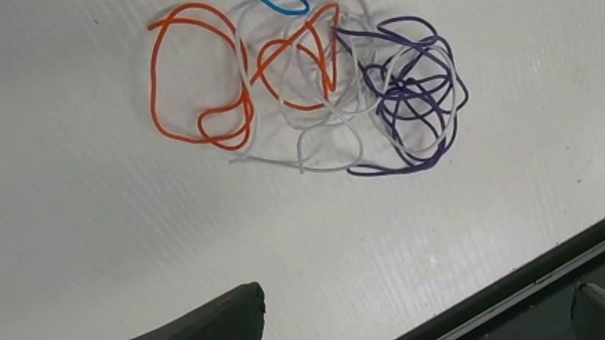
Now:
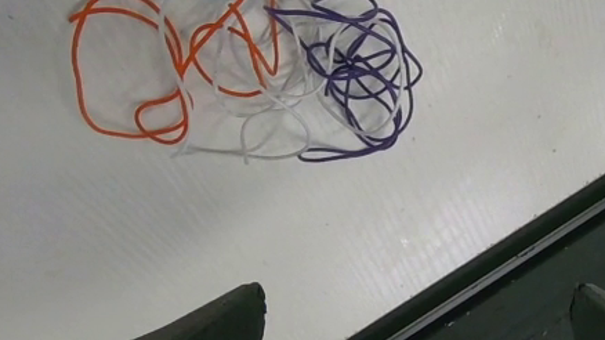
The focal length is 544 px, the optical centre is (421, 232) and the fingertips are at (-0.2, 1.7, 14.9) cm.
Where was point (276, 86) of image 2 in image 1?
[332, 102]
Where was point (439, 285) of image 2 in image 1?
[461, 306]
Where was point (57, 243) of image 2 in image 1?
[109, 241]
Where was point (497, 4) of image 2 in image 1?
[538, 40]
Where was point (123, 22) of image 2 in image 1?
[197, 34]
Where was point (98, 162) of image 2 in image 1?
[158, 164]
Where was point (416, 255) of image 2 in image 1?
[443, 274]
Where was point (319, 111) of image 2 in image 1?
[368, 128]
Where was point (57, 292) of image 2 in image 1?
[102, 289]
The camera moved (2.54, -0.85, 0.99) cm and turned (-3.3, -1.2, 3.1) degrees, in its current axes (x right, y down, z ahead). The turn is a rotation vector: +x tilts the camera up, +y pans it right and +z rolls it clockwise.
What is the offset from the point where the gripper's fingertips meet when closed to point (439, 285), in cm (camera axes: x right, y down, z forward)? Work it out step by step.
Same point in image 1: (461, 306)
Lens distortion: small
Corrected for the turn = (461, 306) rotated by (3.3, 1.2, -3.1) degrees = (475, 272)
Disparity in x = 475 - 439 = 36 px
Pixels from centre = 475 - 421 = 54 px
Depth = (focal length * move right - pixels from centre * move ahead) / disparity = (544 * 2.54 - 54 * 0.99) / 36 = (1381.76 - 53.46) / 36 = 1328.3 / 36 = 36.9 cm
Right of the camera = (x - centre x) * depth / focal length = (439 - 421) * 36.9 / 544 = 1.2 cm
Down from the camera = (y - centre y) * depth / focal length = (285 - 232) * 36.9 / 544 = 3.6 cm
Offset = (right, down, depth) - fingertips = (1.2, 3.6, 36.9) - (-0.2, 1.7, 14.9) = (1.4, 1.9, 22.0) cm
Would the fingertips close on that exact spot? no
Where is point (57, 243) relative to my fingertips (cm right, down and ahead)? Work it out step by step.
Same point in image 1: (109, 241)
Lens distortion: small
Corrected for the turn = (109, 241) rotated by (3.3, 1.2, -3.1) degrees = (124, 226)
Disparity in x = 124 - 57 = 67 px
Pixels from centre = 124 - 421 = -297 px
Depth = (focal length * move right - pixels from centre * move ahead) / disparity = (544 * 2.54 - (-297) * 0.99) / 67 = (1381.76 - (-294.03)) / 67 = 1675.79 / 67 = 25.0 cm
Right of the camera ~ -17.0 cm
Down from the camera ~ 0.5 cm
Offset = (right, down, depth) - fingertips = (-17.0, 0.5, 25.0) - (-0.2, 1.7, 14.9) = (-16.8, -1.2, 10.1) cm
Would the fingertips close on that exact spot? no
